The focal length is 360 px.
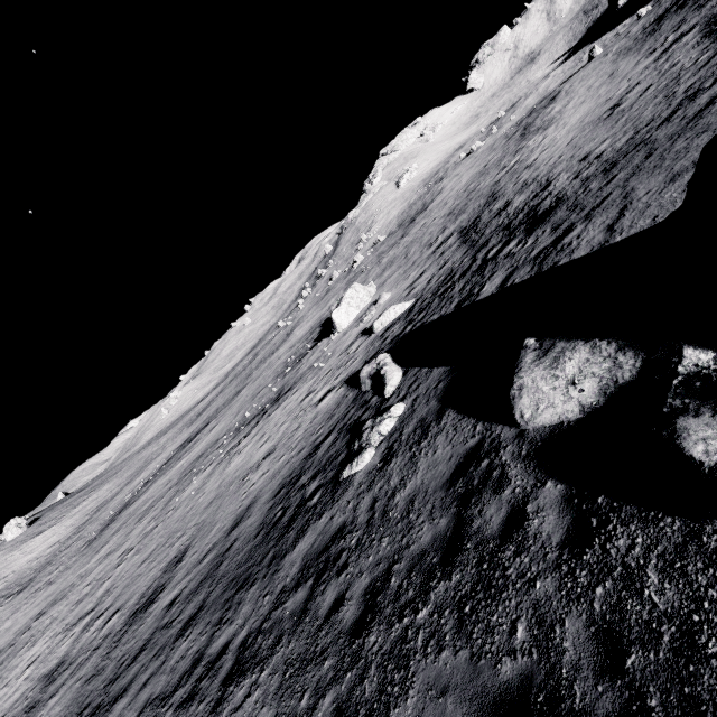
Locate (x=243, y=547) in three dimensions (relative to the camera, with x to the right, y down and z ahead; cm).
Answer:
(-413, 679, 1289)

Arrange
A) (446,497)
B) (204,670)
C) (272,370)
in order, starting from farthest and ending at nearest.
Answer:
(272,370) > (204,670) > (446,497)

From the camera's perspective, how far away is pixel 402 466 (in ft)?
29.9

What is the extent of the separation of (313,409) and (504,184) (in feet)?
82.0

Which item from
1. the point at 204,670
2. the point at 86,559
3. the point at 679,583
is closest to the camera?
the point at 679,583

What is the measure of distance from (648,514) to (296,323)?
216 ft

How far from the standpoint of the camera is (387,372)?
14602 millimetres

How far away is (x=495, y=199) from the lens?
28.0 meters

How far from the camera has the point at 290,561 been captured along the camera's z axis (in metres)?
9.72

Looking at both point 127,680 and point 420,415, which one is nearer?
point 420,415

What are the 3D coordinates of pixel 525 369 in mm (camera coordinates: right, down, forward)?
(3456, 220, 7398)

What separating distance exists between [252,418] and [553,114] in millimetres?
43061

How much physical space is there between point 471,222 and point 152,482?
1677 inches

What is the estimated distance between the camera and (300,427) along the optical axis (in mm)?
19359

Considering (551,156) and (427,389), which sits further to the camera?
(551,156)

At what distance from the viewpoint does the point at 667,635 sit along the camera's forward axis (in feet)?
10.9

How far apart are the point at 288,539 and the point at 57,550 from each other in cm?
5485

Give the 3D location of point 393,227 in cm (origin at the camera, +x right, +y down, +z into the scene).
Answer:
(684, -2530, 6950)

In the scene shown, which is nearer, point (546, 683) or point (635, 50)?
point (546, 683)

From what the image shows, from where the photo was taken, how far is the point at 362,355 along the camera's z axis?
21531 mm

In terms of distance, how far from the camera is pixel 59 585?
31.3 m

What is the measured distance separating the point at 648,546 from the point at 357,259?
6797 centimetres

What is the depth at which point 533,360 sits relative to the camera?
7.48 meters
